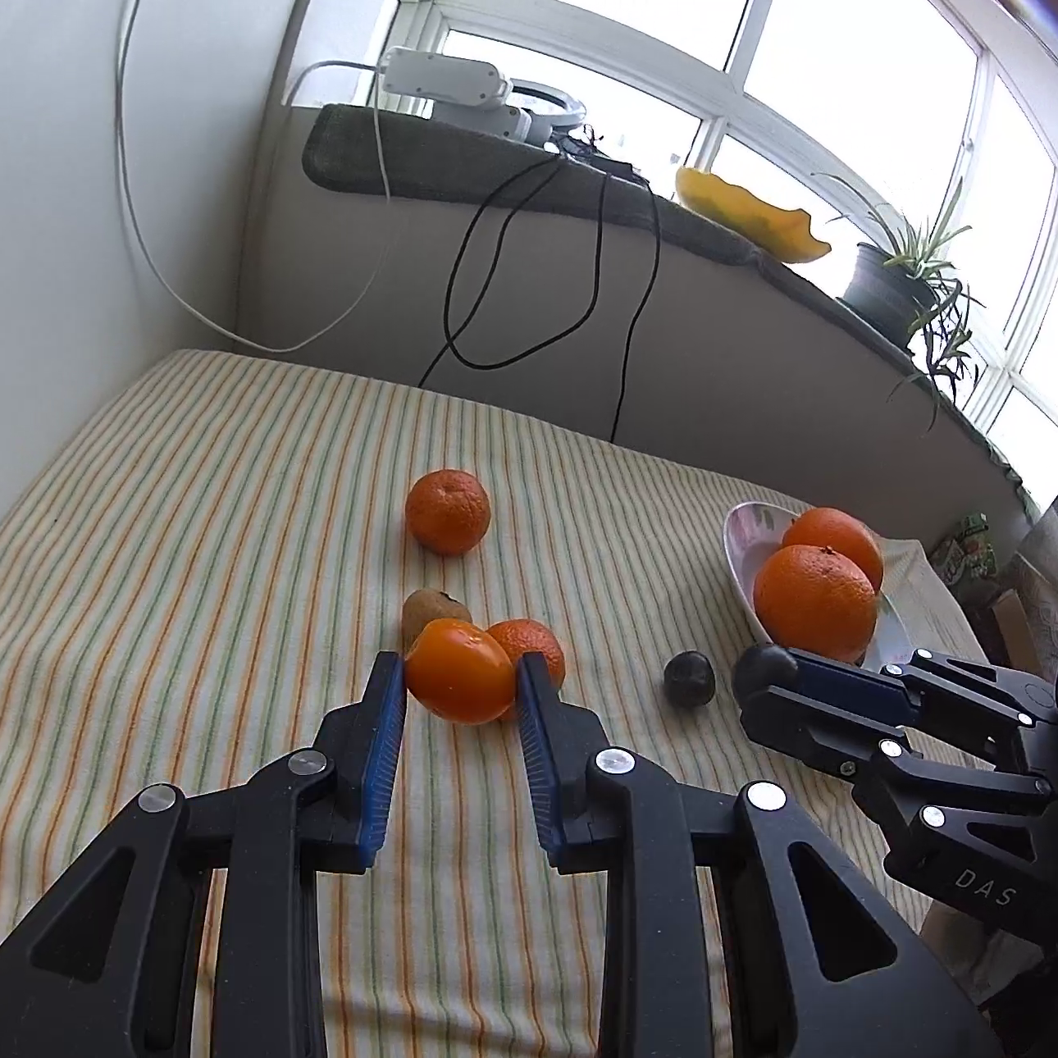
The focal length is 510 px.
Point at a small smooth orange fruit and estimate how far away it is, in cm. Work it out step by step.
Position in the image: (461, 686)
Opposite edges: (439, 716), (486, 631)
Span in pixels = sqrt((486 - 439)^2 + (716 - 631)^2) = 97 px
Actual span ≈ 2.3 cm
Depth = focal length * actual span / span in pixels = 510 * 2.3 / 97 = 12.1 cm
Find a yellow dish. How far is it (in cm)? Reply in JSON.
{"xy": [750, 214], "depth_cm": 36.4}
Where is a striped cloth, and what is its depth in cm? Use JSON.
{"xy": [184, 567], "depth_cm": 18.6}
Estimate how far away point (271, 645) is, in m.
0.17
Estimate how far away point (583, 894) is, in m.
0.13
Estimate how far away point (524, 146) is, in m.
0.33
